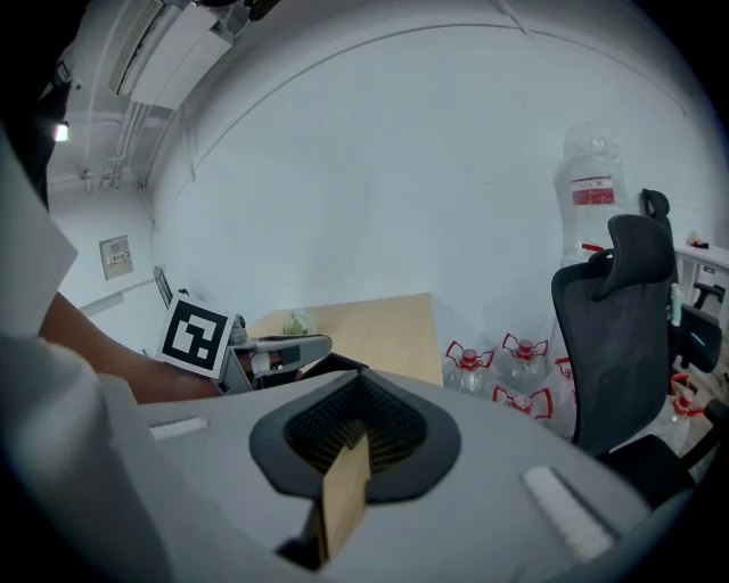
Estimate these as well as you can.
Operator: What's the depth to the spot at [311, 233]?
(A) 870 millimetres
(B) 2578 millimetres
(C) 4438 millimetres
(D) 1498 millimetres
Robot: (A)
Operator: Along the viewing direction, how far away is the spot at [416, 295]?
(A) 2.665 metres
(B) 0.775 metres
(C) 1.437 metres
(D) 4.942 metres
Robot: (B)
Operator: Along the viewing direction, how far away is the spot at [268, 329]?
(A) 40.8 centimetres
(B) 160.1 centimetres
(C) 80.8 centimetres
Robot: (C)
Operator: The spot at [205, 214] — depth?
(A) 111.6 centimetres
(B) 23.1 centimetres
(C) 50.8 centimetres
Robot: (A)
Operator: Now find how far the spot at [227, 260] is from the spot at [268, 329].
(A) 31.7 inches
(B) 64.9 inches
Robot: (A)
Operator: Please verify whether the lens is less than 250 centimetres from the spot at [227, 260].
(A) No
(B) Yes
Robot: (B)
